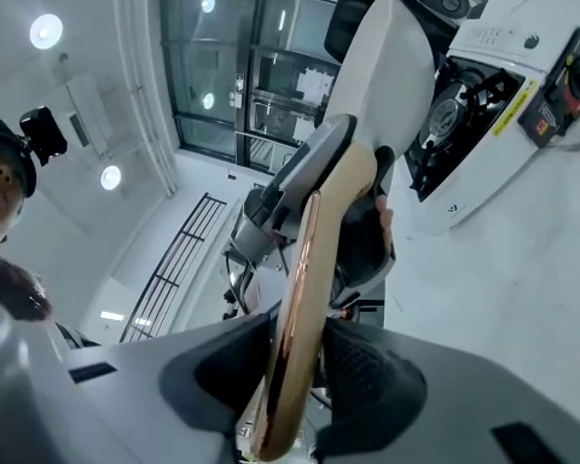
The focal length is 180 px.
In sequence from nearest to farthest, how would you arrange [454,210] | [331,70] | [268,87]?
[454,210] < [331,70] < [268,87]

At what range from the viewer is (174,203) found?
460.5 centimetres

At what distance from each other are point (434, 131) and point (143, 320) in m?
5.377

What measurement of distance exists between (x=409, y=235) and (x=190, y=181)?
5550 millimetres

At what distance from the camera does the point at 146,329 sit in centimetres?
336.9

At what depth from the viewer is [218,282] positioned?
4.001 m

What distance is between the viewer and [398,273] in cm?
35.4

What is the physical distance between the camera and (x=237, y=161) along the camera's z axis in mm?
4143

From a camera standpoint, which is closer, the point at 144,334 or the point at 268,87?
the point at 268,87

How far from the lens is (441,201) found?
20.3 cm

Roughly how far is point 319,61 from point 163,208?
496.1 centimetres

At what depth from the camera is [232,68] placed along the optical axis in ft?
7.931

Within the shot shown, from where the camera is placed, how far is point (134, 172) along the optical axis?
3.718m

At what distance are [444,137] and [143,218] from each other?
5.699 m

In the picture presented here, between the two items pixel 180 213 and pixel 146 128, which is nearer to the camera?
pixel 146 128

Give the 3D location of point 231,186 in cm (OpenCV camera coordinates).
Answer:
(-150.2, -115.2, 447.8)

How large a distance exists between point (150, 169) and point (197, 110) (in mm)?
2178

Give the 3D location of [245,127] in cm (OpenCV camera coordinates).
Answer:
(-90.1, -209.7, 331.9)

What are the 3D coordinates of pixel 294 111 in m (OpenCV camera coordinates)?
(0.061, -2.125, 2.864)

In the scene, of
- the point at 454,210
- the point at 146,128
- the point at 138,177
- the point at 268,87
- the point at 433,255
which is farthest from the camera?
the point at 138,177

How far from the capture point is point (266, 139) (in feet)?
11.153

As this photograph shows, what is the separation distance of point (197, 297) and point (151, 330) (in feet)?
4.711
